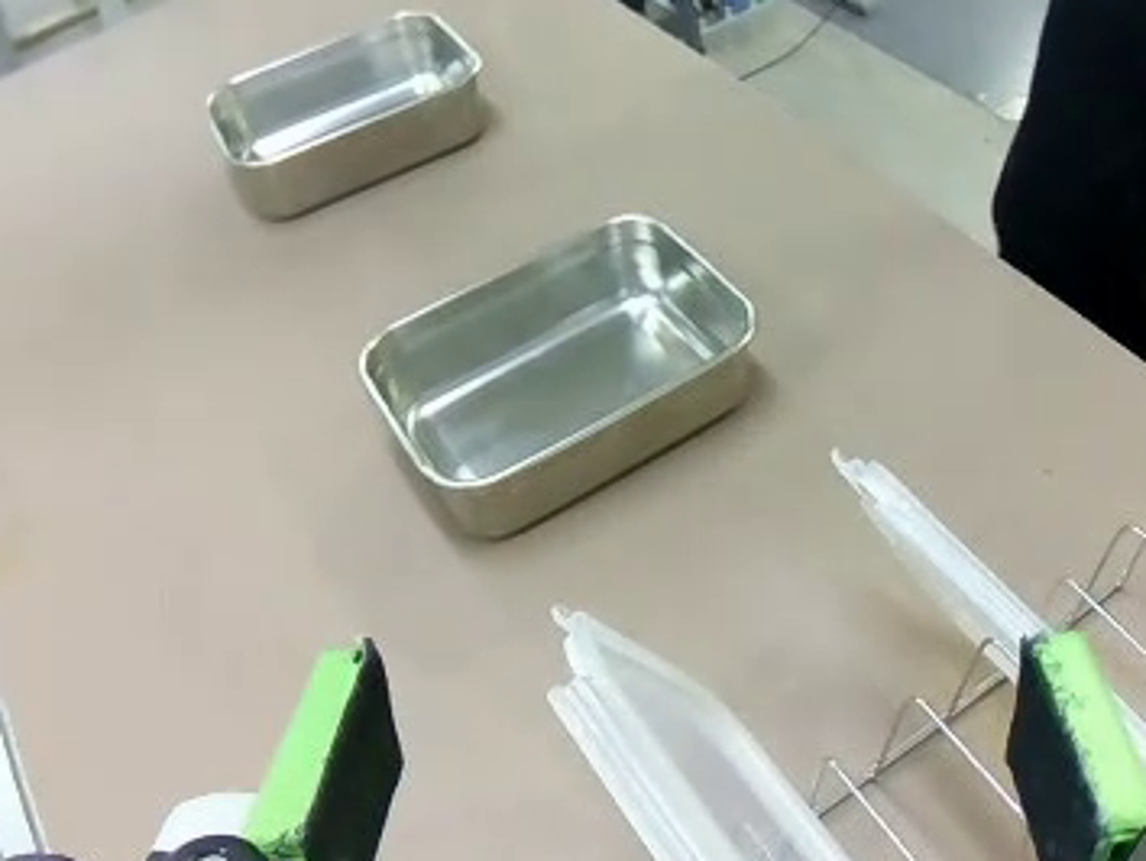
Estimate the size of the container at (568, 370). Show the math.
Actual span: about 19.2 cm
Edge pixels: (407, 455), (724, 279)
Apparent span = sqrt((724 - 407)^2 + (455 - 279)^2) = 363 px
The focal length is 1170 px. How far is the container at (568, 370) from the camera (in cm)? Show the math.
Distance = focal length * actual span / apparent span = 1170 * 19.2 / 363 = 61.9 cm
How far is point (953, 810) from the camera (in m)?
0.43
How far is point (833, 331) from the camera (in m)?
0.64
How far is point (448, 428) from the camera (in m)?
0.62
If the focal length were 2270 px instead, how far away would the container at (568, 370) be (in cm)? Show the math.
Distance = focal length * actual span / apparent span = 2270 * 19.2 / 363 = 120.1 cm
